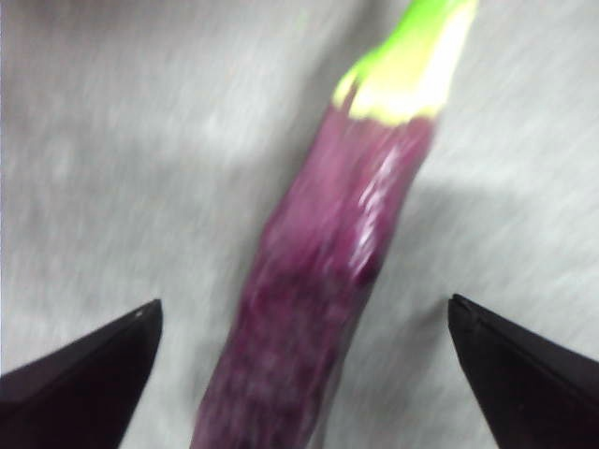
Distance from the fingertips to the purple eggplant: 1.2in.
